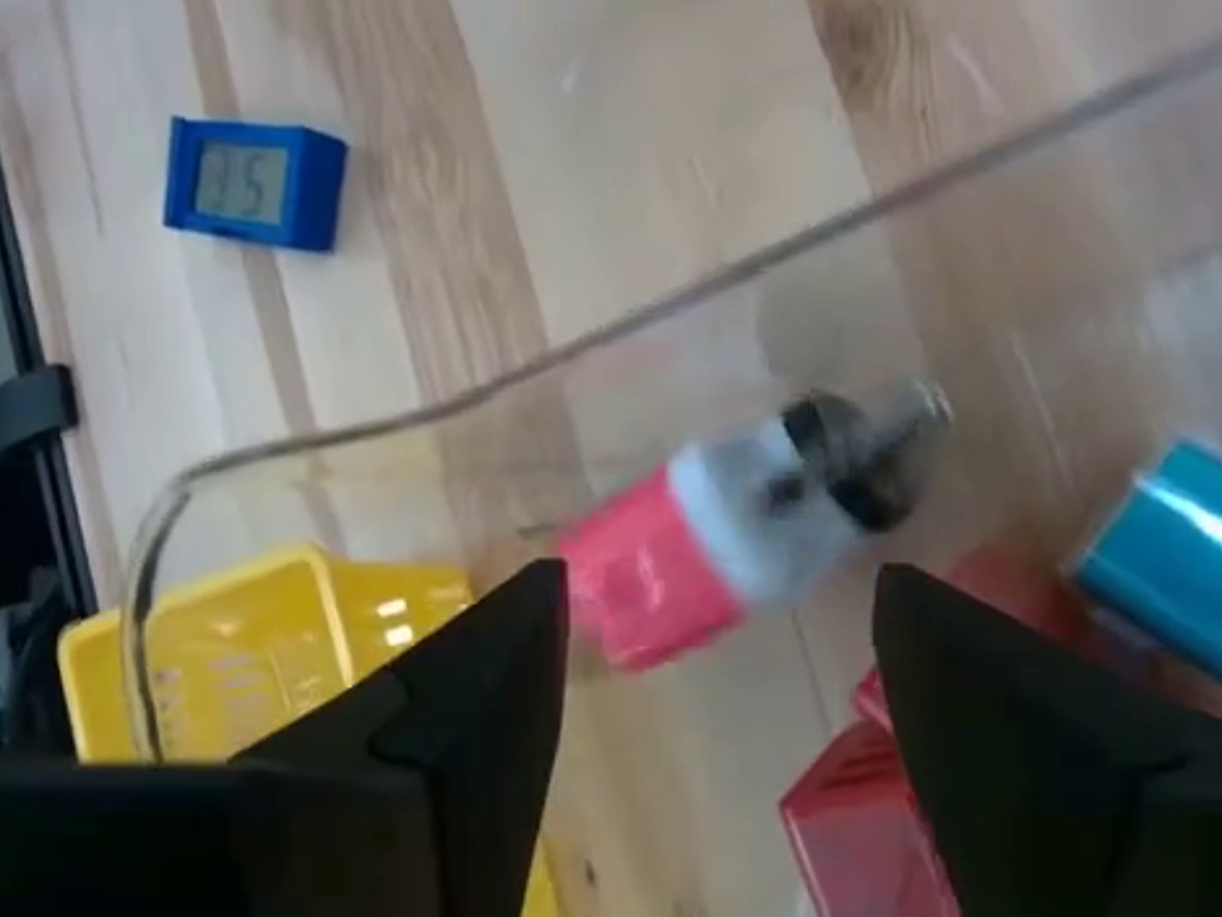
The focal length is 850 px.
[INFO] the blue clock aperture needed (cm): 3.5
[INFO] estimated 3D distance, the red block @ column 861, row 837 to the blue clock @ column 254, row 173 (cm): 24.3
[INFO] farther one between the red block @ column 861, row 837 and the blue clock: blue clock
